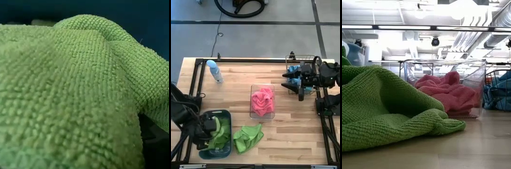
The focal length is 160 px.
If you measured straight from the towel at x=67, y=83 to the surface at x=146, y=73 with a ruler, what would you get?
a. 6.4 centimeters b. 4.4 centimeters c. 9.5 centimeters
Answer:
b
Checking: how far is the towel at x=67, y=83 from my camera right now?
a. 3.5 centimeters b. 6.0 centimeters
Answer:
b
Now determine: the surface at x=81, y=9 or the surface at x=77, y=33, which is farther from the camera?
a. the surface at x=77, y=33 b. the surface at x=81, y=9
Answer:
b
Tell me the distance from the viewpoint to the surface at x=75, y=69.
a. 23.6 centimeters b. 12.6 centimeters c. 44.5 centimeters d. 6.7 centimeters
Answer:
d
